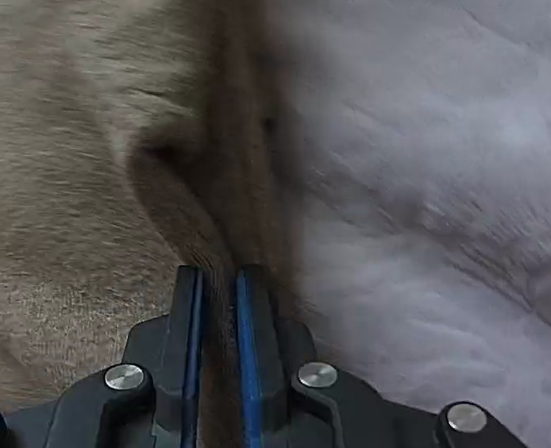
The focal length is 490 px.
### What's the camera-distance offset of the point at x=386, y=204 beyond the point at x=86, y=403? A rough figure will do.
Approximately 47 mm

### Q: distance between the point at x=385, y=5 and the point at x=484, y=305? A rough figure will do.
Approximately 78 mm

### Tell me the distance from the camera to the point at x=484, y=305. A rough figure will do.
Approximately 105 mm

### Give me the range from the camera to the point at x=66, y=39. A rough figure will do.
Approximately 136 mm

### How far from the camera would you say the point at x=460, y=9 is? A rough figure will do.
Approximately 106 mm

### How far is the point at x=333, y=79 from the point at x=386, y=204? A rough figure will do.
Approximately 36 mm

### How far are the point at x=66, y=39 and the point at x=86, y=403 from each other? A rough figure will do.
Approximately 114 mm

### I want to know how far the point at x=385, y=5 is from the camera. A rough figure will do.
Approximately 116 mm

